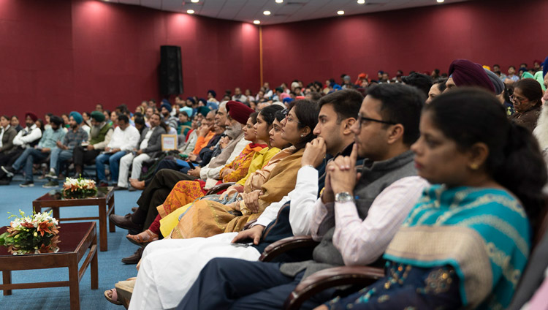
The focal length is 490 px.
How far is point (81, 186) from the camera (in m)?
4.39
